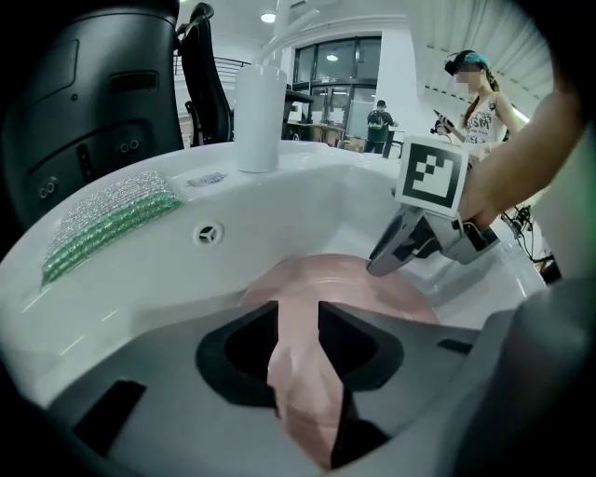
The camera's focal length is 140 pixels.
Work out how far pixel (x=371, y=130) is from the camera's viewpoint.
262.9 centimetres
In this picture, how far from the camera is pixel (x=243, y=166)?
14.4 centimetres
Is pixel (x=225, y=236) set back farther from the camera than pixel (x=250, y=314)? Write 1 for yes and 0 for no.
1
Depth estimate for pixel (x=415, y=156), please.
9.7 centimetres
how far away is pixel (x=201, y=214) from the camera in this shot
10.3 centimetres
Please tell me the depth of pixel (x=277, y=118) as seen from the camera.
12.4 centimetres
